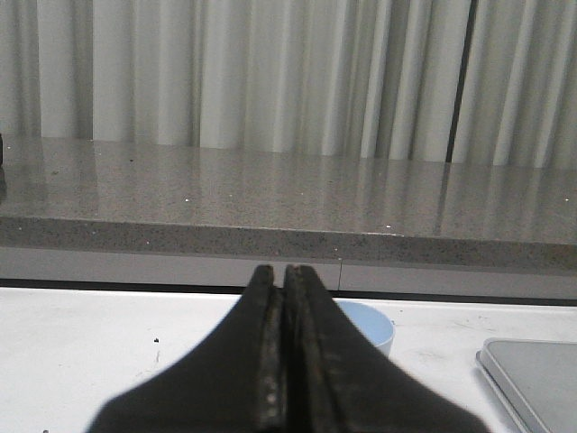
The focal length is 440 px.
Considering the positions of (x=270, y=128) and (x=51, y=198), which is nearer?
(x=51, y=198)

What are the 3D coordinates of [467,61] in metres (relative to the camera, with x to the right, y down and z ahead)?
(0.466, -0.352, 1.166)

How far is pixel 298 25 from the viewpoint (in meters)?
1.116

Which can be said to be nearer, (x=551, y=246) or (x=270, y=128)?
(x=551, y=246)

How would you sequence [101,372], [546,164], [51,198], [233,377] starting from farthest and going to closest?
[546,164] → [51,198] → [101,372] → [233,377]

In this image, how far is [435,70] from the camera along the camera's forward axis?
116.3 centimetres

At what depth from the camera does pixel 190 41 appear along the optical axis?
1.138m

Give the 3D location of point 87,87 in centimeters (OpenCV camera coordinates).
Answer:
(-50.7, -27.4, 111.8)

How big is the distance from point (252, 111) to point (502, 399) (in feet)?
3.050

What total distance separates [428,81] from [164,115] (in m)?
0.697

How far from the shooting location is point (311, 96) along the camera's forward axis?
46.53 inches

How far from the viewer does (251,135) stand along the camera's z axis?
3.941 feet

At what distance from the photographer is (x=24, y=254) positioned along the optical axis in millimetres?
577

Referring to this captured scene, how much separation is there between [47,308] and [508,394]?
50.5cm

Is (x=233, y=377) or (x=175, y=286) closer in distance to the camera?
(x=233, y=377)

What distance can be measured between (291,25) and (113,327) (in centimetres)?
84.7

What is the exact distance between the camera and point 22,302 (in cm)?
54.4

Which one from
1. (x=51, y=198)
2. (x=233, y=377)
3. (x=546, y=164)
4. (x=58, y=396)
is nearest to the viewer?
(x=233, y=377)

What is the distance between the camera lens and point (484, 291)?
2.056 feet

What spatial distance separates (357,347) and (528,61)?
129.1 cm

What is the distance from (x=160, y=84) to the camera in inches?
44.08

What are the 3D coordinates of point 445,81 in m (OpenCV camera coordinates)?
(0.411, -0.301, 1.166)

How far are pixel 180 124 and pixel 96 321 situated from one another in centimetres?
74.5
